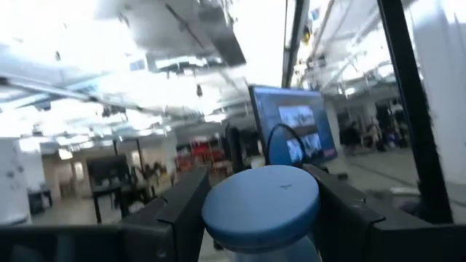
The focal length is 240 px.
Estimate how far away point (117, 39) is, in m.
3.289
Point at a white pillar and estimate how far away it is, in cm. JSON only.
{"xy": [435, 19], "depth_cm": 296.7}
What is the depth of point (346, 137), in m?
4.897
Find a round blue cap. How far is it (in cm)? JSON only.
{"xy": [261, 207], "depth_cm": 8.2}
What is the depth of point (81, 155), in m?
5.020
